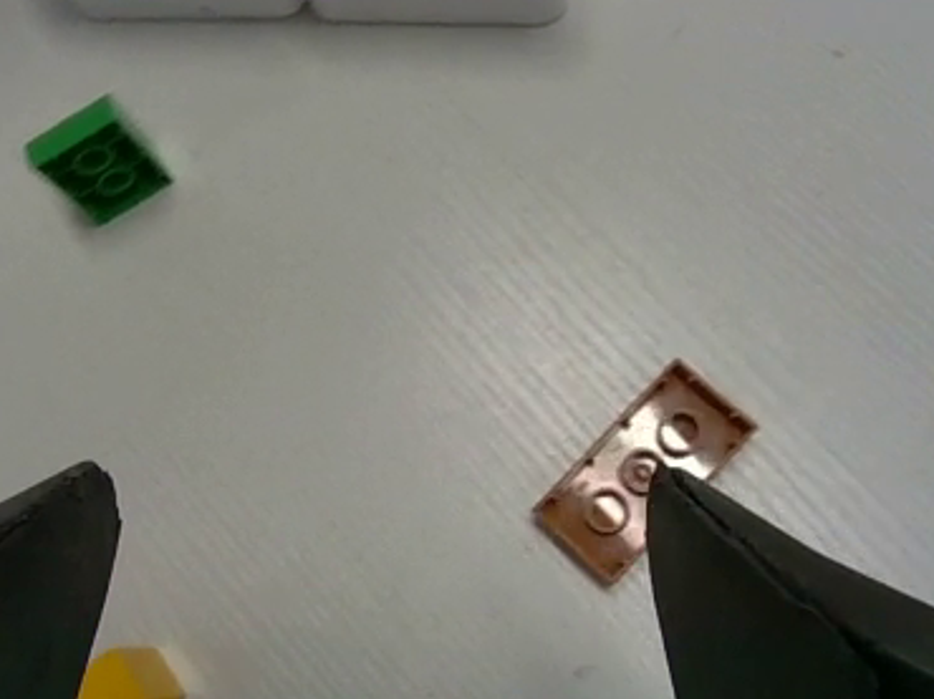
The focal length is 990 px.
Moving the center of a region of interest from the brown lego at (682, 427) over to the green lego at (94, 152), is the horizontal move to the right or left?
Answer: left
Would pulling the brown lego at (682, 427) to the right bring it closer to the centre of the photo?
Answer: no
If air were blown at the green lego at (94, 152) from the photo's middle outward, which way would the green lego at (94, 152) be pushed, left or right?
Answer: left
